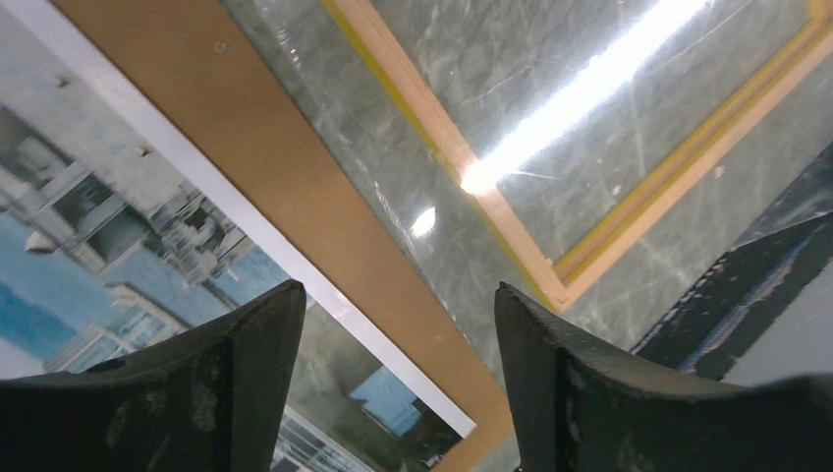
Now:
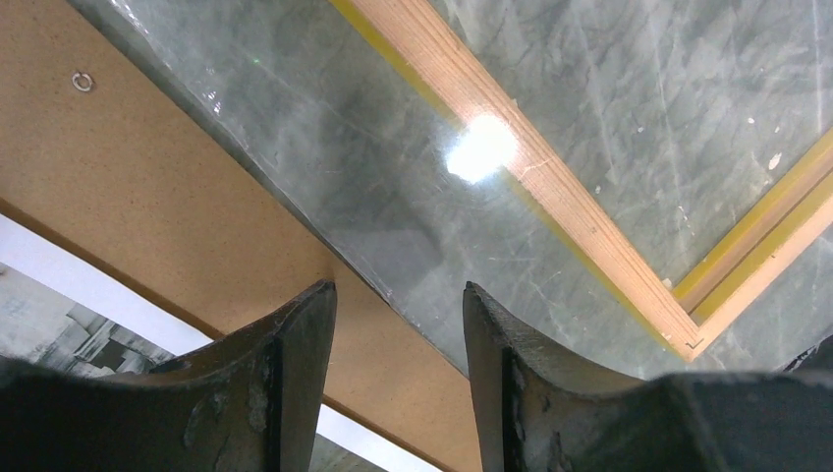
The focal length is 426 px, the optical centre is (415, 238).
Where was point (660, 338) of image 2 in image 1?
[539, 291]
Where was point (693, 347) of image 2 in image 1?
[561, 302]
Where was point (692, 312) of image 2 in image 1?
[563, 280]
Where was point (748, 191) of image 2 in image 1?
[601, 206]
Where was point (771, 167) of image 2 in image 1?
[614, 193]
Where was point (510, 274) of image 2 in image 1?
[445, 235]
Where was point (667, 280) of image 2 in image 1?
[549, 259]
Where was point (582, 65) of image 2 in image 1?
[496, 110]
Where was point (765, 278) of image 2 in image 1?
[607, 261]
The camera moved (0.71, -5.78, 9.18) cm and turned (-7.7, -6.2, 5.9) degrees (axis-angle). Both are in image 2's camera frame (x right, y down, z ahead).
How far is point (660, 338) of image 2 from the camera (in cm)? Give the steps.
Match in image 1: (539, 291)
Lens distortion: small
Without the rotation = (539, 291) rotated by (7.7, 6.2, -5.9) degrees = (592, 219)
Parallax in y = 219 - 338 = -119 px
Pixels from centre = 219 - 238 = -19 px
Depth = (focal length * move down - pixels from centre * move ahead) / parallax = (426 * (-5.78) - (-19) * 9.18) / (-119) = (-2462.28 - (-174.42)) / (-119) = -2287.86 / (-119) = 19.2 cm
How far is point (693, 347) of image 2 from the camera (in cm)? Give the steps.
Match in image 1: (561, 302)
Lens distortion: small
Without the rotation = (561, 302) rotated by (7.7, 6.2, -5.9) degrees = (616, 228)
Parallax in y = 228 - 347 = -119 px
Pixels from centre = 228 - 238 = -10 px
Depth = (focal length * move down - pixels from centre * move ahead) / parallax = (426 * (-5.78) - (-10) * 9.18) / (-119) = (-2462.28 - (-91.8)) / (-119) = -2370.48 / (-119) = 19.9 cm
